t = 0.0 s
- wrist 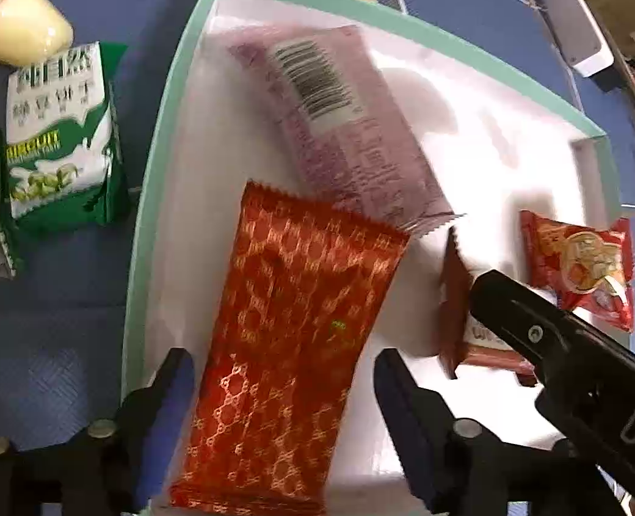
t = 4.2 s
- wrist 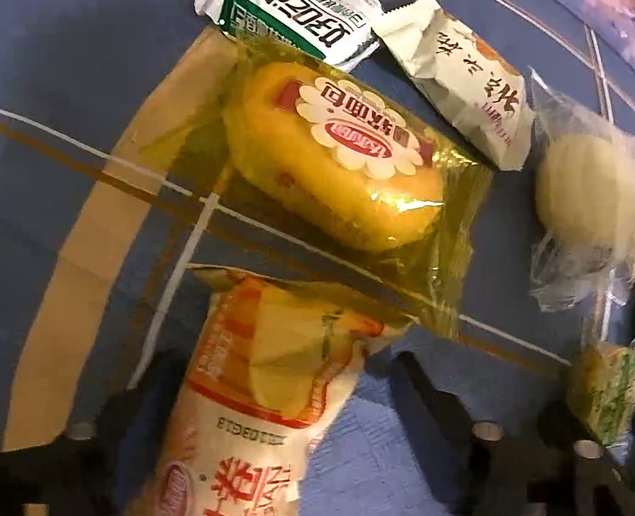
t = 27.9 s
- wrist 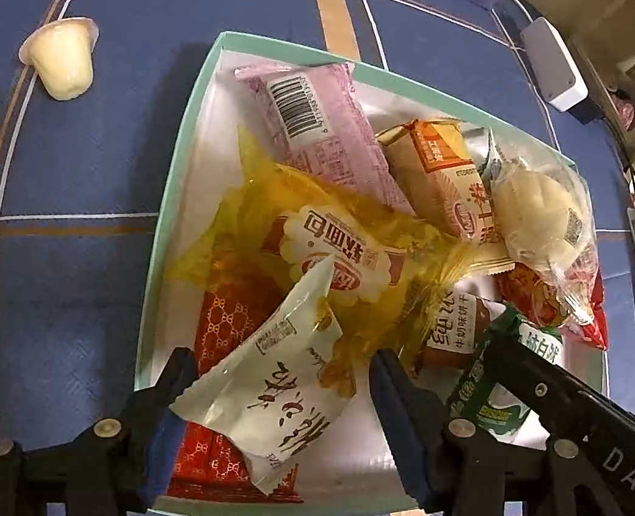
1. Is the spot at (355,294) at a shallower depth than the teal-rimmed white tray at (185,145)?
Yep
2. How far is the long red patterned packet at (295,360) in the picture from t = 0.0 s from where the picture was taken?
Around 0.119 m
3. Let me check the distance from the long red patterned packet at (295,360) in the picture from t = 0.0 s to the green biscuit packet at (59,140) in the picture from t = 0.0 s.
Around 0.109 m
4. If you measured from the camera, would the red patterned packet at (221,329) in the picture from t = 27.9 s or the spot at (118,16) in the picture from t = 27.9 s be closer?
The red patterned packet at (221,329) in the picture from t = 27.9 s
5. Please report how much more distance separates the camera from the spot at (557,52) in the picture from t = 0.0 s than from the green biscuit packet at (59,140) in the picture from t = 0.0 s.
Around 0.173 m
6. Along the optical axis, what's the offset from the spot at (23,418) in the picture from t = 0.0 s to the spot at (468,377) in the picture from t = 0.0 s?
Around 0.067 m
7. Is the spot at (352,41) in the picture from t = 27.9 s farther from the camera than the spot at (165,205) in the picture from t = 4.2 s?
Yep
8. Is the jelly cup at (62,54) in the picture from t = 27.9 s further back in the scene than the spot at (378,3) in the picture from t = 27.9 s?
Nope
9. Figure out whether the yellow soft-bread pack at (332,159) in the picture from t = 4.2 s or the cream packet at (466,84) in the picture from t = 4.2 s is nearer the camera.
The yellow soft-bread pack
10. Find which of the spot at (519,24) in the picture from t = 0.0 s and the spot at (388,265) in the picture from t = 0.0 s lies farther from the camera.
The spot at (519,24) in the picture from t = 0.0 s
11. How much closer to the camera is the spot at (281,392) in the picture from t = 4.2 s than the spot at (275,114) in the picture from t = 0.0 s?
0.054 m
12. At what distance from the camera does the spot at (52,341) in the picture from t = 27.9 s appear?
Around 0.134 m
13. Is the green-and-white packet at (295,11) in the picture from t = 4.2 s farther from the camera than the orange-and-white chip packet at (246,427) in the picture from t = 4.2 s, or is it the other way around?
The green-and-white packet
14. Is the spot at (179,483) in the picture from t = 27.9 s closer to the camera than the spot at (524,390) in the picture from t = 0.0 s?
Yep
